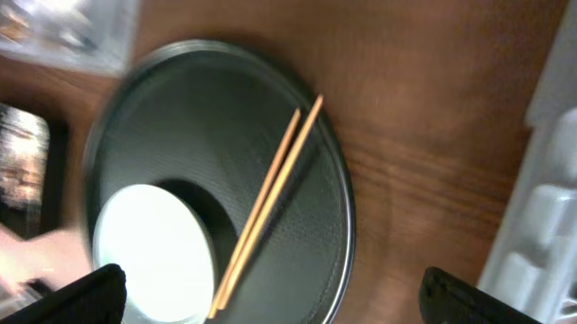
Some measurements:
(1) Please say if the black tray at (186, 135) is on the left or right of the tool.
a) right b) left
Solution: b
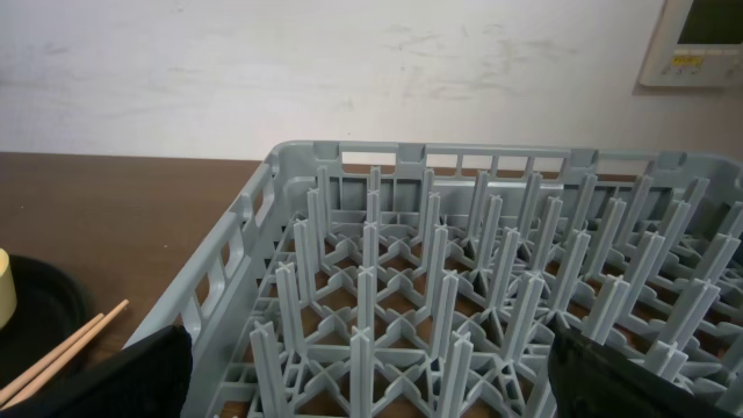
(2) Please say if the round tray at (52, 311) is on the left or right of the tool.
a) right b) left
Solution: b
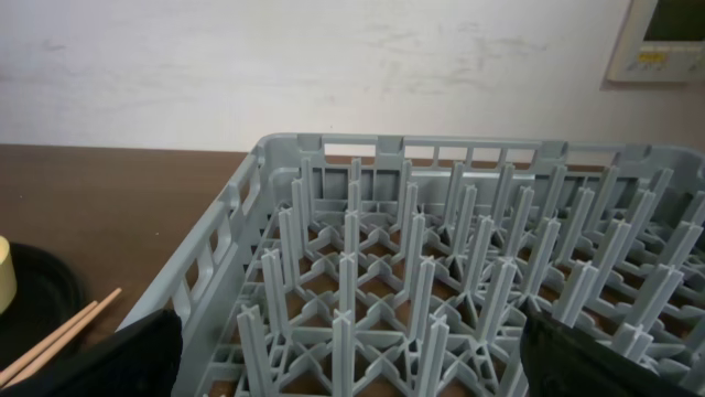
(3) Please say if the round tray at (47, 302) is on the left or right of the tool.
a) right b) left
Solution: b
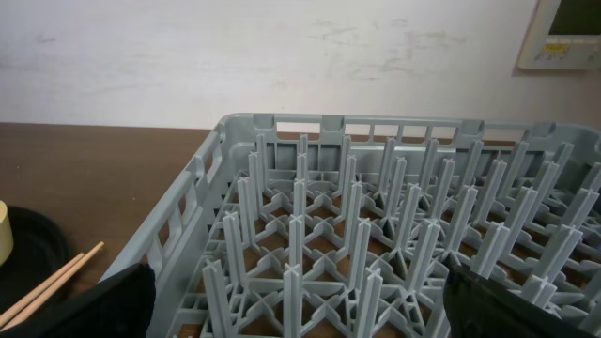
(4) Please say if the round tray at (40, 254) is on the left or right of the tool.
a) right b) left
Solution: b
